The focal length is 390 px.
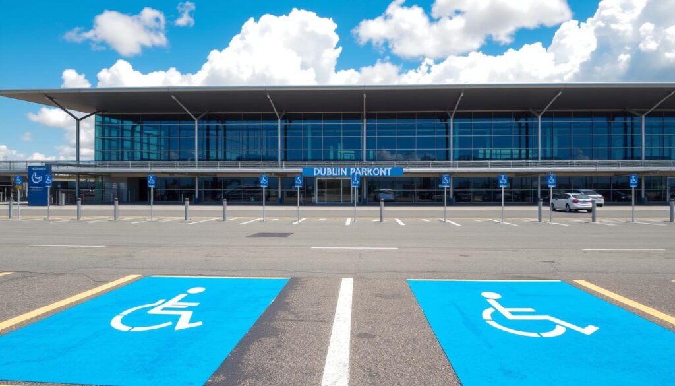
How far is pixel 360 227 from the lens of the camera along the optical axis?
17391 mm

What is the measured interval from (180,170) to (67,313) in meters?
36.3

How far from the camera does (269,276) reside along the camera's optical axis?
706 centimetres

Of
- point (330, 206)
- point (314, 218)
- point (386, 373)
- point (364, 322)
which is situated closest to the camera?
point (386, 373)

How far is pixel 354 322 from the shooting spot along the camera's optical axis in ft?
14.9

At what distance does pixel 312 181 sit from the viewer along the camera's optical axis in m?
43.0

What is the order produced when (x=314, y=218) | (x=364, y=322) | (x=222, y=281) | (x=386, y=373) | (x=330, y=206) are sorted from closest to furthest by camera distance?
1. (x=386, y=373)
2. (x=364, y=322)
3. (x=222, y=281)
4. (x=314, y=218)
5. (x=330, y=206)

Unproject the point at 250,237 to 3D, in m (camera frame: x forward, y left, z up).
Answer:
(13.47, 3.03, -1.54)

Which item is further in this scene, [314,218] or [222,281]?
[314,218]

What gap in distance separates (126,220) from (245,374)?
21418mm

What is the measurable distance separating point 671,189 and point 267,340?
175 feet

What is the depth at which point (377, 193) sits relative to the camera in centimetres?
4306

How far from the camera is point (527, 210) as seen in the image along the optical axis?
30688mm

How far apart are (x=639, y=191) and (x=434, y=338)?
50114 millimetres

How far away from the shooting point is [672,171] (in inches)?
1540

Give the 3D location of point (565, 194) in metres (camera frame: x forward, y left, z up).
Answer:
(28.66, -16.99, -0.10)

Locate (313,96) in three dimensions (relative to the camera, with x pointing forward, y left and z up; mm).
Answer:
(38688, 2416, 9729)

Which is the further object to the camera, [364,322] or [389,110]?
[389,110]

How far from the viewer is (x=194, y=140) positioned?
147 ft

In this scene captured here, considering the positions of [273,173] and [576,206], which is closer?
[576,206]

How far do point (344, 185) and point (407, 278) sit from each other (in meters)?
35.3

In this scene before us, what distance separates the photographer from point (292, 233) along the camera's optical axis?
14.6m

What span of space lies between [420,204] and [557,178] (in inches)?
599
